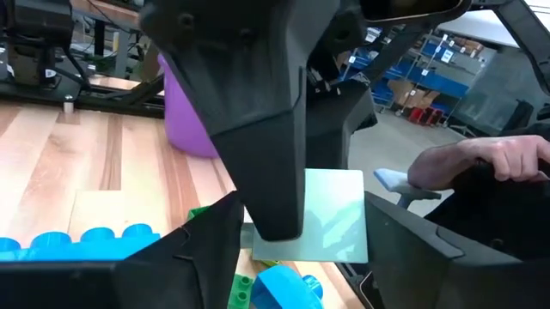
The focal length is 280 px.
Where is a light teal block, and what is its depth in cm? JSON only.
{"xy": [322, 219], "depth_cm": 9.9}
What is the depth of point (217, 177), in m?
0.418
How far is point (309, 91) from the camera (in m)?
0.151
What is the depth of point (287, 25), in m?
0.079
